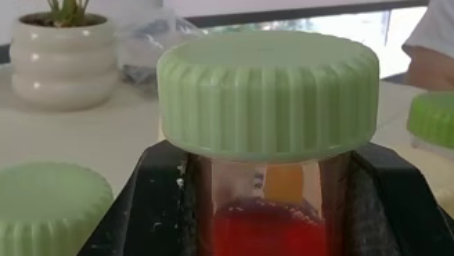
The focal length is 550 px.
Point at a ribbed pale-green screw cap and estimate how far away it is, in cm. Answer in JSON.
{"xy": [276, 97], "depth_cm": 6.8}
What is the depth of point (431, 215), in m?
0.069
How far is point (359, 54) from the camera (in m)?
0.076
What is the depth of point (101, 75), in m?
0.520
